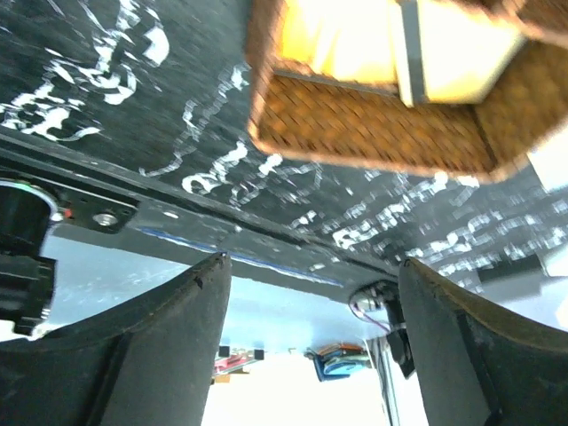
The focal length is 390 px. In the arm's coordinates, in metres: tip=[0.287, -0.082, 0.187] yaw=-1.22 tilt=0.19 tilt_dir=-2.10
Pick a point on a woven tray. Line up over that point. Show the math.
Woven tray: at (327, 123)
Where the gripper would land: (282, 16)
Gap right in the picture: about 0.022 m
Gap up in the picture: about -0.050 m
Picture right, in the arm's axes = (cos(yaw), sin(yaw)) = (cos(-1.22), sin(-1.22)) = (0.344, -0.939)
Picture up, in the arm's axes = (-sin(yaw), cos(yaw)) = (0.939, 0.344)
Move = gap right * picture right + gap up * picture up = 0.022 * (0.344, -0.939) + (-0.050) * (0.939, 0.344) = (-0.039, -0.038) m
New position = tip + move = (0.287, -0.082) + (-0.039, -0.038) = (0.248, -0.120) m
Distance to move = sqrt((-0.039)^2 + (-0.038)^2) = 0.054 m
Lined up before the move (within 0.02 m)? 0.054 >= 0.02, so no
